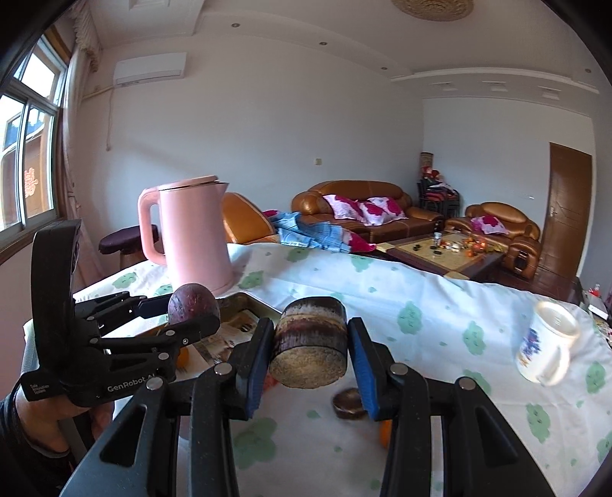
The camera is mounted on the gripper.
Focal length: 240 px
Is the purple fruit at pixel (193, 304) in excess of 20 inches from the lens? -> no
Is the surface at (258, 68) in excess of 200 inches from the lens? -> no
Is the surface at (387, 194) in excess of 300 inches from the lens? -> no
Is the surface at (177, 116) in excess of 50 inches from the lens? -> yes
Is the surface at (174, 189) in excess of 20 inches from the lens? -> no
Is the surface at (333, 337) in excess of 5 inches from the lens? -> no
